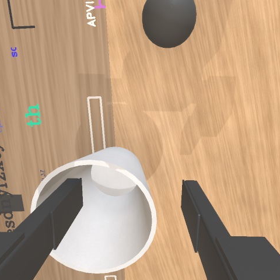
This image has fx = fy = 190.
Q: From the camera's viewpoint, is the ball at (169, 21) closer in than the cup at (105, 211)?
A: Yes
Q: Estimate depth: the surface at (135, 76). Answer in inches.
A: 7.2
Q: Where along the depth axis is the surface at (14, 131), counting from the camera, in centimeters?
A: 20.1
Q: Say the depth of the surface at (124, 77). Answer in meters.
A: 0.185
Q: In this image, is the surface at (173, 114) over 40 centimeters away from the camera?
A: No
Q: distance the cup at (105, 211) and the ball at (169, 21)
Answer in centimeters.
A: 16.7
